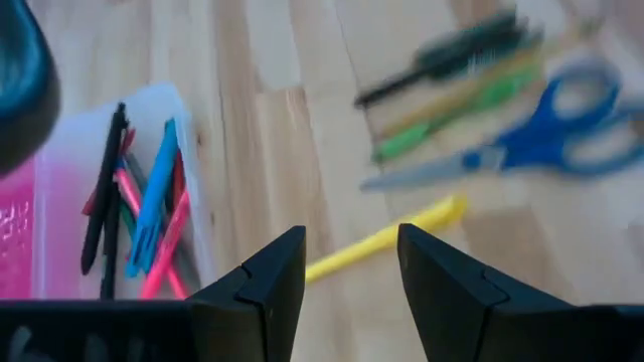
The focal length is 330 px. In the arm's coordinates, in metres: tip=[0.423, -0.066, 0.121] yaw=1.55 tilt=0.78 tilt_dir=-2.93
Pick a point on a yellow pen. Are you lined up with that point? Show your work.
Yellow pen: pixel (387, 238)
Going straight down, the gripper lands at: (380, 282)
Offset right in the image ≈ 0.007 m
Offset up in the image ≈ 0.028 m
Image right, in the arm's axes = (cos(yaw), sin(yaw)) = (cos(1.55), sin(1.55)) = (0.021, 1.000)
Image up, in the arm's axes = (-sin(yaw), cos(yaw)) = (-1.000, 0.021)
Move = offset right × image right + offset up × image up = 0.007 × (0.021, 1.000) + 0.028 × (-1.000, 0.021) = (-0.028, 0.008) m
New position = tip + move = (0.423, -0.066) + (-0.028, 0.008) = (0.395, -0.058) m
Distance to move = √((-0.028)² + 0.008²) = 0.029 m
Lined up (within 0.02 m)? 0.029 ≥ 0.02, so no
